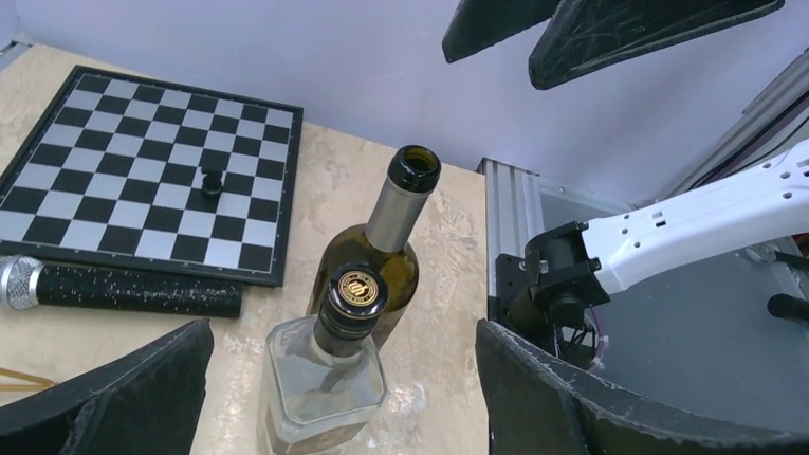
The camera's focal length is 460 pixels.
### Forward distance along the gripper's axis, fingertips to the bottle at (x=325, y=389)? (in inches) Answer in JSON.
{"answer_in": 1.3}

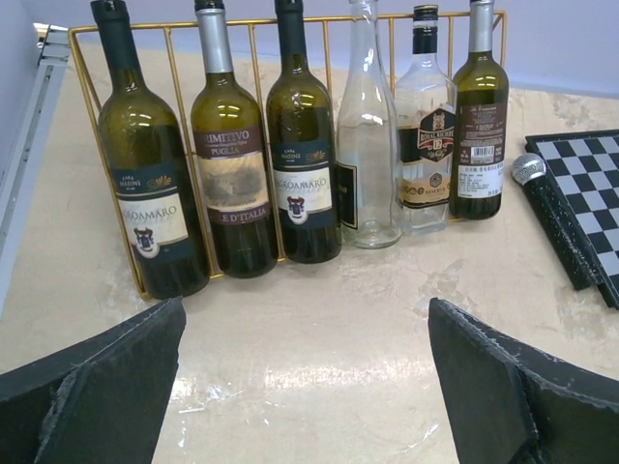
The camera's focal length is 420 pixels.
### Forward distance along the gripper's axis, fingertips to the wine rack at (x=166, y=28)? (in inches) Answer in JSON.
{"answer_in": 13.4}

